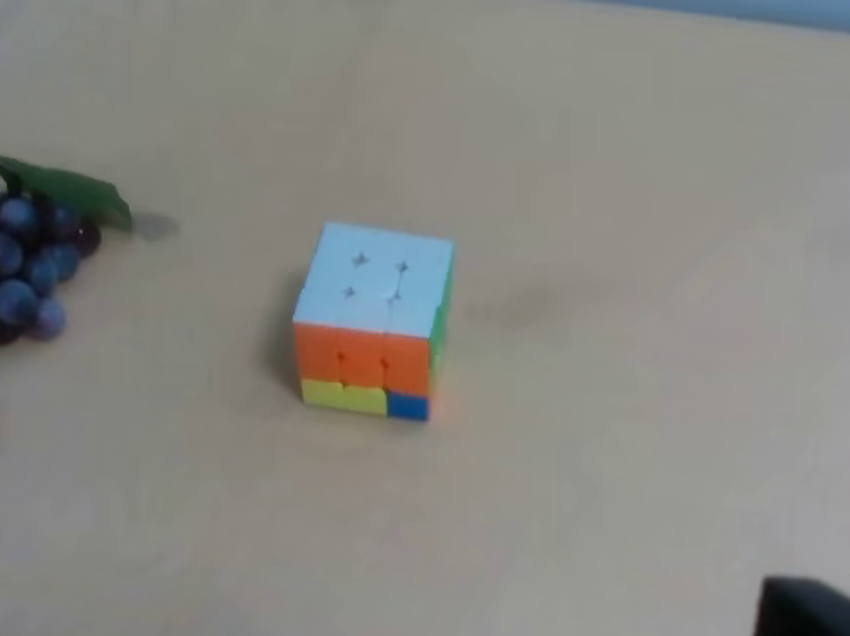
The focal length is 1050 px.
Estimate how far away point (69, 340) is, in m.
0.46
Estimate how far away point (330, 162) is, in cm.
51.9
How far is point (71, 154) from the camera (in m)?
0.53
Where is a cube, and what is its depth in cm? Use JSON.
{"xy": [373, 323], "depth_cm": 39.4}
